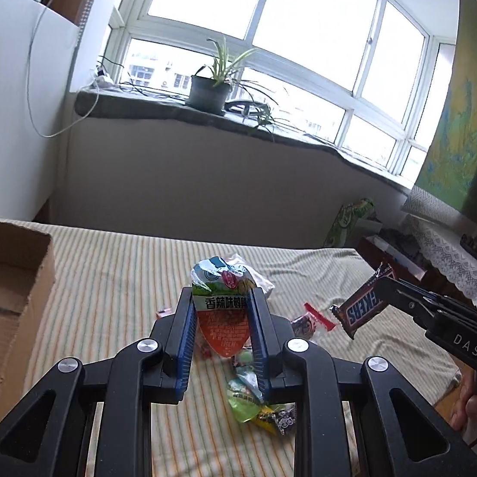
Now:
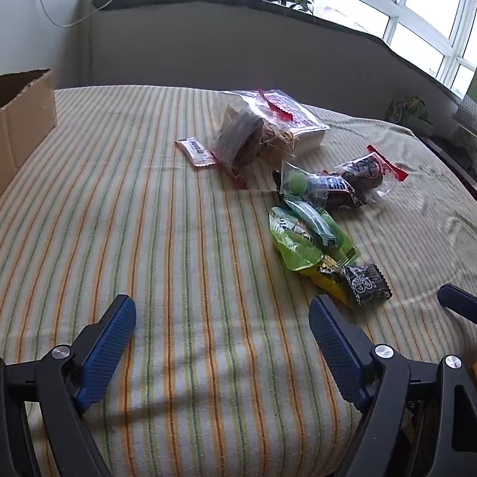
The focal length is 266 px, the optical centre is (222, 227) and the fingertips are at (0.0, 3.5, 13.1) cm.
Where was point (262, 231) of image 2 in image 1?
[223, 394]
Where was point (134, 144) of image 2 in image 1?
[125, 316]
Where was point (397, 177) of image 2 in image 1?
[327, 328]
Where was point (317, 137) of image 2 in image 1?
[265, 296]
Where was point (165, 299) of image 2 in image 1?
[168, 439]
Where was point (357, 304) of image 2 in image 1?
[282, 434]
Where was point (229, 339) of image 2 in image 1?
[207, 459]
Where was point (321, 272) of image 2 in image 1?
[259, 418]
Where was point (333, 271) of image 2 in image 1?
[268, 416]
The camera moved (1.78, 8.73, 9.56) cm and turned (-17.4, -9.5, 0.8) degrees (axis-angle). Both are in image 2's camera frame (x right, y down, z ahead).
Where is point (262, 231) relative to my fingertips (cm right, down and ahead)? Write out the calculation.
Match in image 1: (223, 394)
Lens distortion: too large to triangulate
Depth by eye ~ 17.1 cm
Right of the camera = (x - centre x) * depth / focal length = (262 - 222) * 17.1 / 266 = 2.6 cm
Down from the camera = (y - centre y) * depth / focal length = (231 - 227) * 17.1 / 266 = 0.3 cm
From the fingertips = (right, down, depth) - fingertips = (2.6, 0.3, 17.1) - (0.0, 3.5, 13.1) = (2.6, -3.2, 4.0) cm
Would the fingertips close on that exact spot? no
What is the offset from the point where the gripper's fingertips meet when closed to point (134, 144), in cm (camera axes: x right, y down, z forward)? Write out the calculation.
Match in image 1: (125, 316)
Lens distortion: too large to triangulate
Depth by eye ~ 22.0 cm
Right of the camera ~ -7.9 cm
Down from the camera ~ -7.4 cm
From the fingertips = (right, down, depth) - fingertips = (-7.9, -7.4, 22.0) - (0.0, 3.5, 13.1) = (-7.9, -10.9, 8.9) cm
Would the fingertips close on that exact spot? no
